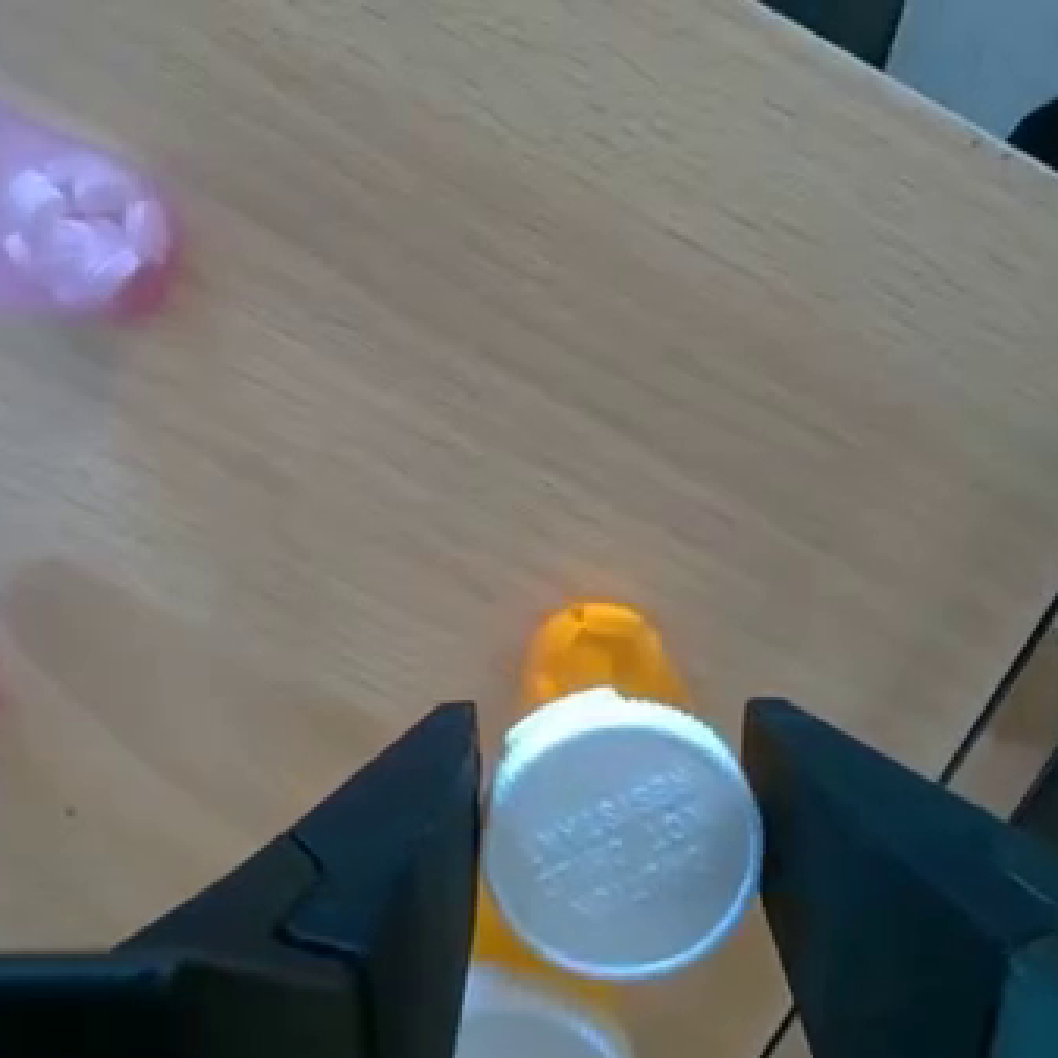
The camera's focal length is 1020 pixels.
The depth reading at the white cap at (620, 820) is 9.2 centimetres.
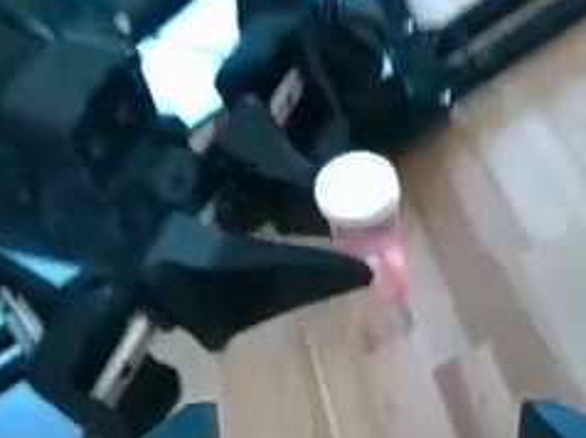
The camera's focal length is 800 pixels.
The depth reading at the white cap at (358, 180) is 27.9 centimetres.
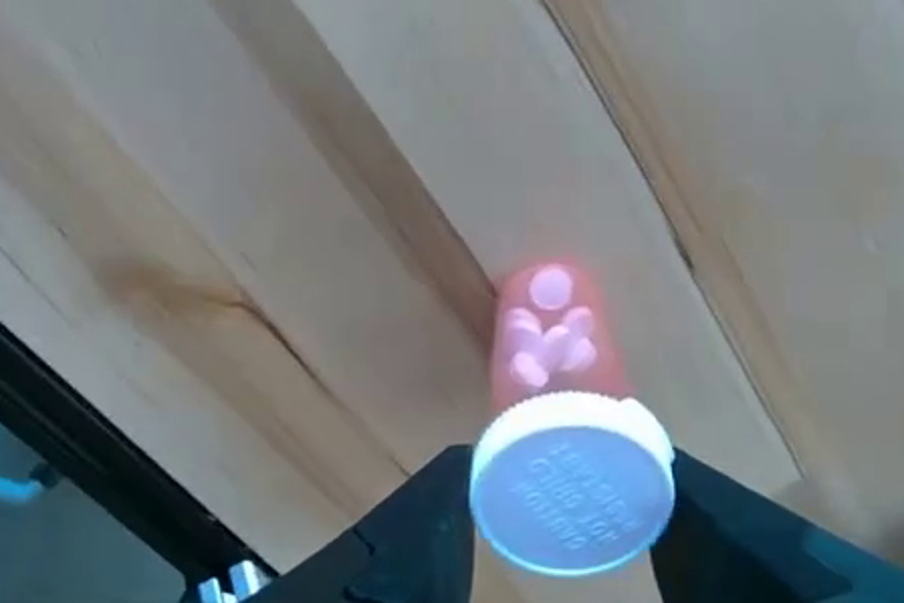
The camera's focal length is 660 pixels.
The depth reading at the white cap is 8.1 centimetres.
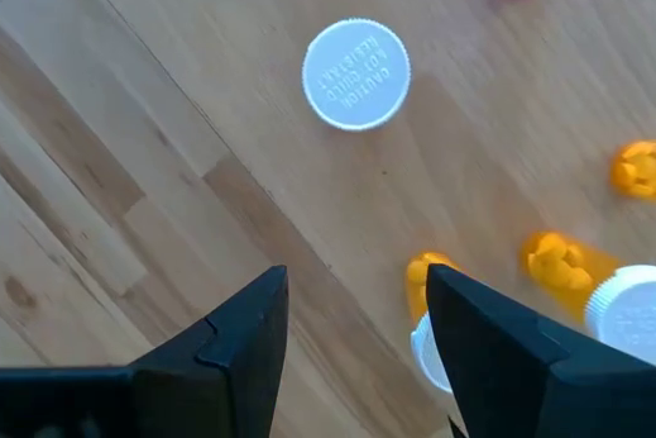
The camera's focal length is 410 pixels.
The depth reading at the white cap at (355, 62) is 9.8 centimetres.
